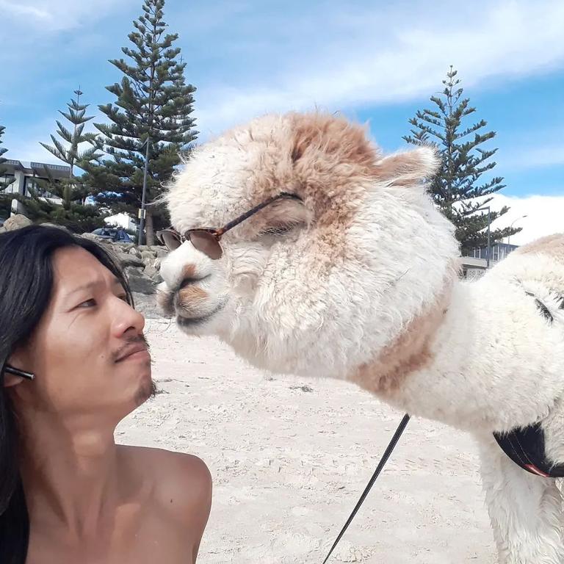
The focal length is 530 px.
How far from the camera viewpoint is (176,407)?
14.8 ft

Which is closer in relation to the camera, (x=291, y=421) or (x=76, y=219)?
(x=291, y=421)

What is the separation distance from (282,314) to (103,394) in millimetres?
407

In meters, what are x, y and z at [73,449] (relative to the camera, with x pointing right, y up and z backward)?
(-0.46, -0.37, -1.17)

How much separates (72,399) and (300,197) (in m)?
0.64

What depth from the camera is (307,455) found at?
12.2 feet

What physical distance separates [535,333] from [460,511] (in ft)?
6.48

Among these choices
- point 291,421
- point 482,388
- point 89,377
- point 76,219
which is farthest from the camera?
point 76,219

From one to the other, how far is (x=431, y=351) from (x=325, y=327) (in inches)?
12.5

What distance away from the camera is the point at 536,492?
1.64m

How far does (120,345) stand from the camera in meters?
1.12

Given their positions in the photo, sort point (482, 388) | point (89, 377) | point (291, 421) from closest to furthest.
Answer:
point (89, 377), point (482, 388), point (291, 421)

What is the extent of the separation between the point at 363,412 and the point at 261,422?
1065 mm

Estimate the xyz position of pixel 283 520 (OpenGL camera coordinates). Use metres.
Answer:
(0.01, -1.26, -2.80)

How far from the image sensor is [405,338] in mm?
1202

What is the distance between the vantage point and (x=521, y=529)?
5.29 feet

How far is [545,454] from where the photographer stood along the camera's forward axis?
146 cm

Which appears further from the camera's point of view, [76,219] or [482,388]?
[76,219]

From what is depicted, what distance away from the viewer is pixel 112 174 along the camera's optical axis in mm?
21328

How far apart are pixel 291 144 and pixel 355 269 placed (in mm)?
314

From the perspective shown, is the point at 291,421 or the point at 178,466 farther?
the point at 291,421

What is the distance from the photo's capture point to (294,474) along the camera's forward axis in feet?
11.1

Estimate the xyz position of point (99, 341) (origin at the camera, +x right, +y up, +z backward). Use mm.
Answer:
(-377, -124, -1096)
